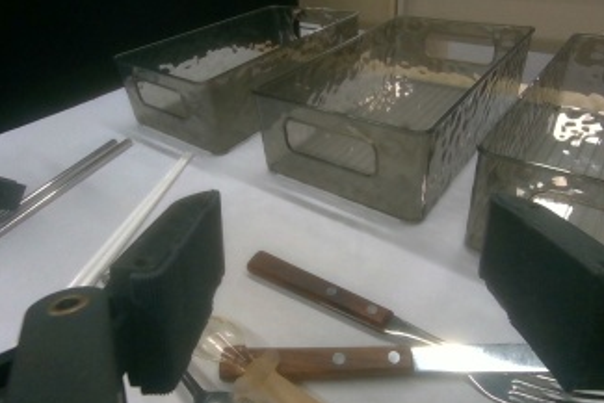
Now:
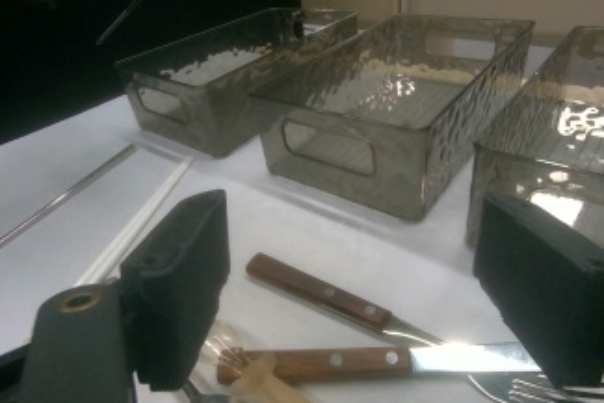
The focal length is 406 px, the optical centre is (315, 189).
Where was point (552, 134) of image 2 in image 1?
[549, 139]
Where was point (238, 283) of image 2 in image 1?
[239, 280]
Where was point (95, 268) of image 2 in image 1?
[93, 264]
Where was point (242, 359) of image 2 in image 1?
[245, 356]
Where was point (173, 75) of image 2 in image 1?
[172, 69]
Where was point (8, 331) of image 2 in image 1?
[4, 326]
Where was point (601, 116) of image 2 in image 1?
[596, 122]
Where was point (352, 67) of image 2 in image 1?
[352, 68]
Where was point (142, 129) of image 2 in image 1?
[139, 123]
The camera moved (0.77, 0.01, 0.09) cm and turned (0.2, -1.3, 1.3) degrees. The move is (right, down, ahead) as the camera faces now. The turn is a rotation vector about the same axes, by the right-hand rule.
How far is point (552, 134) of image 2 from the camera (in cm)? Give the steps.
In image 1: (549, 139)
Lens distortion: small
With the camera's turn undone = (549, 139) rotated by (-0.2, 1.3, -1.3) degrees = (560, 134)
Disparity in x = 560 - 552 = 8 px, too small to triangulate
Depth by eye ~ 36.9 cm
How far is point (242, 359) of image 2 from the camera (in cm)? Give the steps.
In image 1: (245, 356)
Lens distortion: small
With the camera's turn undone = (245, 356) rotated by (-0.2, 1.3, -1.3) degrees = (258, 359)
Disparity in x = 258 - 242 = 16 px
Pixels from centre = 258 - 315 = -57 px
Depth = (focal length * move right - pixels from centre * move ahead) / disparity = (406 * 0.77 - (-57) * 0.09) / 16 = (312.62 - (-5.13)) / 16 = 317.75 / 16 = 19.9 cm
